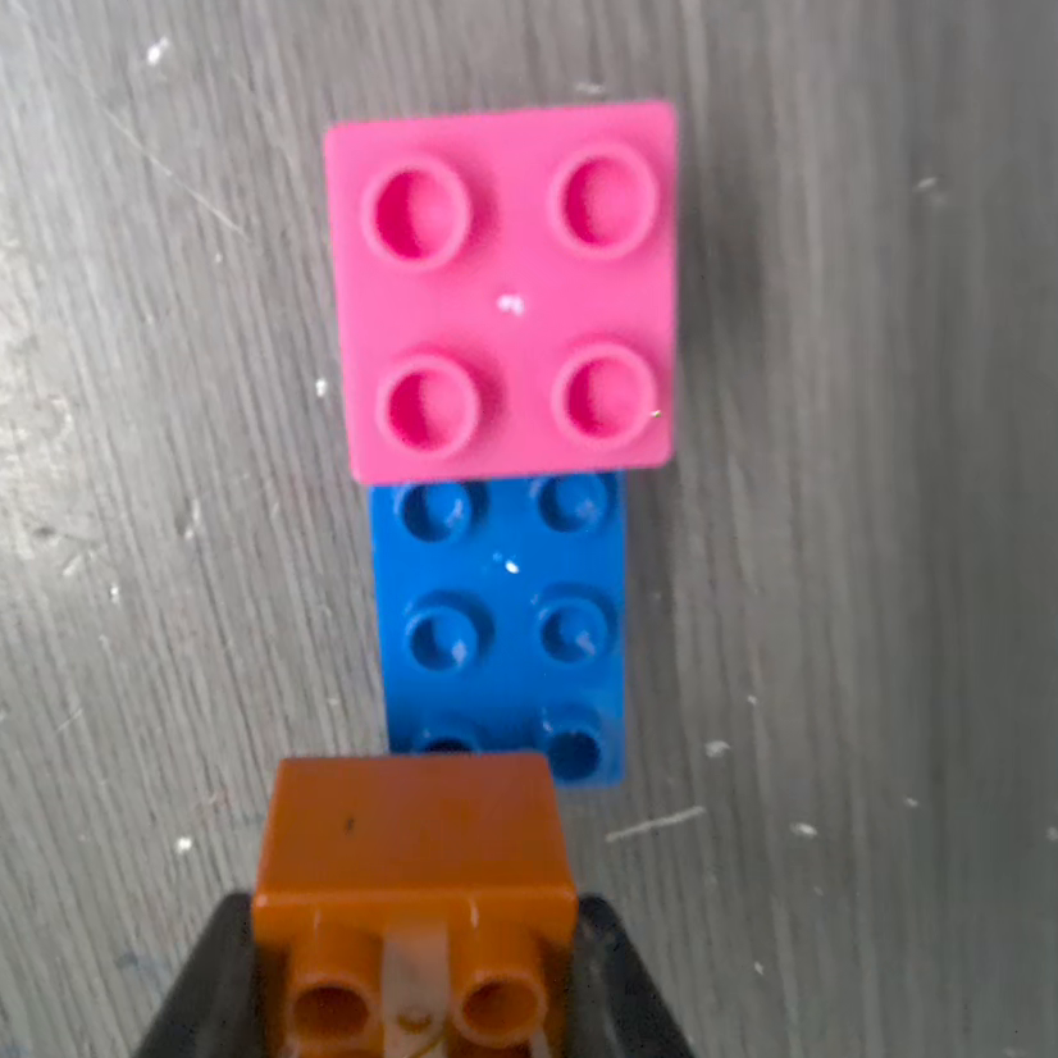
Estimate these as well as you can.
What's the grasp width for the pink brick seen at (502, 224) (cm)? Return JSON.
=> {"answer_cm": 3.1}
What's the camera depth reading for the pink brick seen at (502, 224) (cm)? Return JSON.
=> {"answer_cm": 7.8}
